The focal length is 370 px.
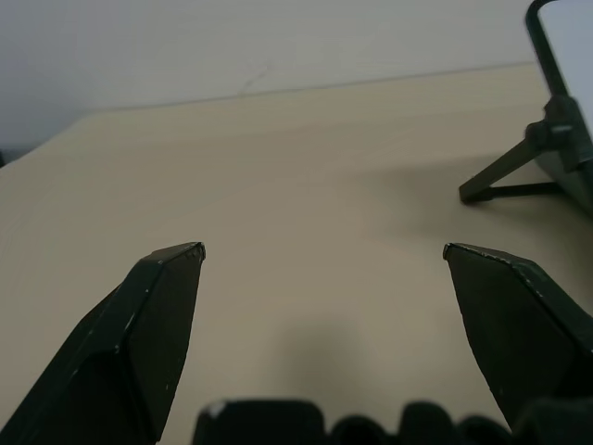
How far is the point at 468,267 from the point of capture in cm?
9.2

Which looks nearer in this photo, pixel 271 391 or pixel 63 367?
pixel 63 367

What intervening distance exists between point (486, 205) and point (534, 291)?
7.70 inches

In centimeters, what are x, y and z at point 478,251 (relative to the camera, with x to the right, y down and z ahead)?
(4.4, 0.7, 8.9)

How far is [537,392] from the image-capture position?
0.219 feet

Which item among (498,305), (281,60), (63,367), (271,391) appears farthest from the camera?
(281,60)

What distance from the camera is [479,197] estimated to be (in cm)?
25.0

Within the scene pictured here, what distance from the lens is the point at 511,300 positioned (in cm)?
7.4

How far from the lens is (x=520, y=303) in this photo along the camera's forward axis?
0.072 m

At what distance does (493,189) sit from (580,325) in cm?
21.5

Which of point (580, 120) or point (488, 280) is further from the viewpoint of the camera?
point (580, 120)

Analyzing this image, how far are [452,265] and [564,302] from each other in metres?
0.035

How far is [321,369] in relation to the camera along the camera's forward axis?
0.520 ft

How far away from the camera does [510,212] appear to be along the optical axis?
9.26 inches

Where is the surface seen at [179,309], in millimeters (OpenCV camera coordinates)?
(-26, 19, 81)

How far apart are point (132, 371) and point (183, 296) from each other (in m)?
0.026

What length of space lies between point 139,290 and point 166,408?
25mm

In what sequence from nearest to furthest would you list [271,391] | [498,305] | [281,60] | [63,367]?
[63,367] → [498,305] → [271,391] → [281,60]

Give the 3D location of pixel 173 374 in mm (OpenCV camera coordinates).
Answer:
(-26, 32, 77)

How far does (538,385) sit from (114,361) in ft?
0.245

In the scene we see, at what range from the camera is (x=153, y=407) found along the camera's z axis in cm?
6.7

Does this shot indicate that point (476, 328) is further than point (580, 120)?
No

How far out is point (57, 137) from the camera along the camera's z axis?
0.493 metres
